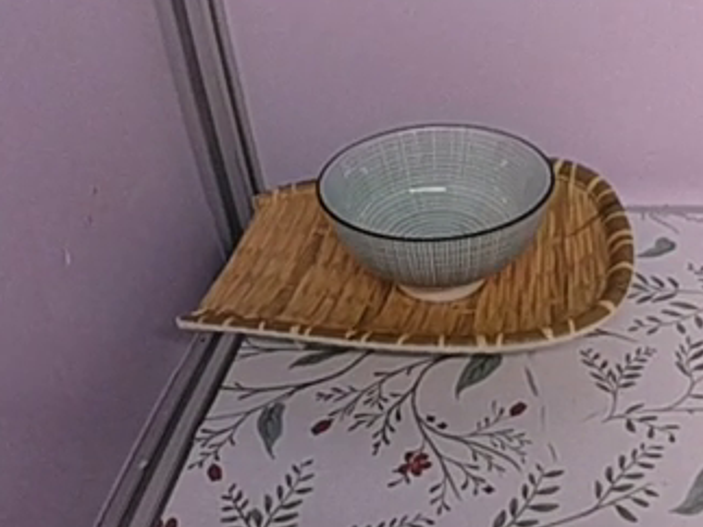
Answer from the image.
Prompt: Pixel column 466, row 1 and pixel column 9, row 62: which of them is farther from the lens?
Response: pixel column 466, row 1

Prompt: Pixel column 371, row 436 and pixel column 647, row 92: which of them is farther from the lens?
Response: pixel column 647, row 92

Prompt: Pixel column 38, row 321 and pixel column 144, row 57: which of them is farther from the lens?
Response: pixel column 144, row 57

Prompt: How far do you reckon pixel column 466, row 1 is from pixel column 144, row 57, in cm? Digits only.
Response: 18.4

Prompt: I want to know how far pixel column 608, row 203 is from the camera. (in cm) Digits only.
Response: 36.3

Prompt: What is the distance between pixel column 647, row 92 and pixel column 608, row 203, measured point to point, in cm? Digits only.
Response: 9.2

